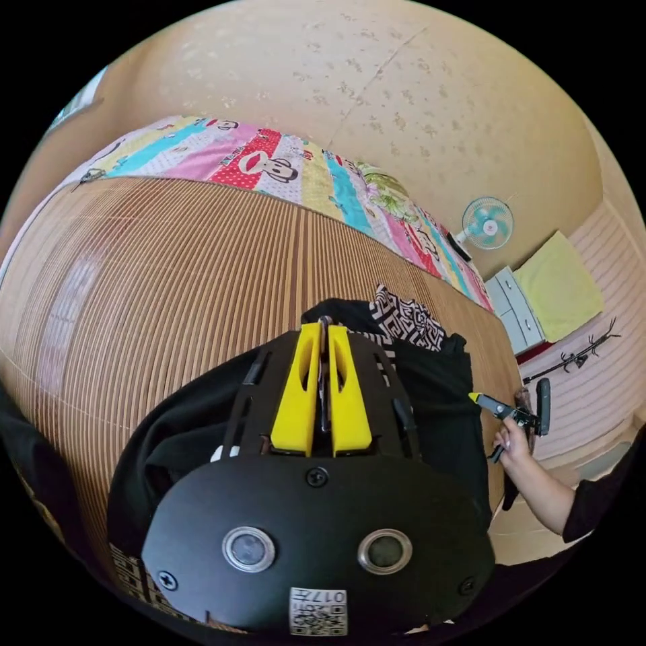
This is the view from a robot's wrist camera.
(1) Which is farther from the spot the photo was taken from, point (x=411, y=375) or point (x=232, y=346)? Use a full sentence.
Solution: Checking point (x=411, y=375) against point (x=232, y=346), the farther from the camera turns out to be point (x=411, y=375).
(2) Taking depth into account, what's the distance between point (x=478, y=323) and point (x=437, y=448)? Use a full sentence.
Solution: distance from point (x=478, y=323) to point (x=437, y=448) is roughly 63.6 centimetres
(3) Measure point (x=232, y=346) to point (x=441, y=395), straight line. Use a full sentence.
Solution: The actual distance between point (x=232, y=346) and point (x=441, y=395) is close to 34.7 centimetres.
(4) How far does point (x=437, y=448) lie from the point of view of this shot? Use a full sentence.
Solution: Looking through the camera, point (x=437, y=448) is about 25.3 centimetres away.
